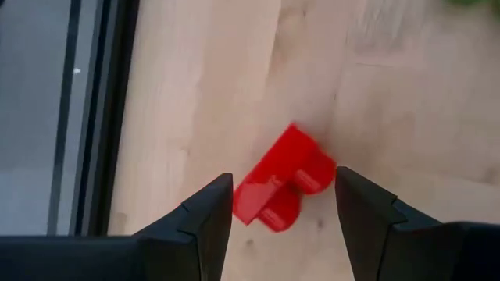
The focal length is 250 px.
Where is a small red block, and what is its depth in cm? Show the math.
Position in the image: (285, 179)
Edges: (256, 218), (317, 145)
Size in pixels = √((317 − 256)² + (218 − 145)²) = 95 px
True size ≈ 4.9 cm
Distance = focal length × true size / size in pixels = 250 × 4.9 / 95 = 12.9 cm
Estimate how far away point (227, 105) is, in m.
0.16
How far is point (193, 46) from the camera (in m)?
0.16
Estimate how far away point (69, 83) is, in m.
0.19
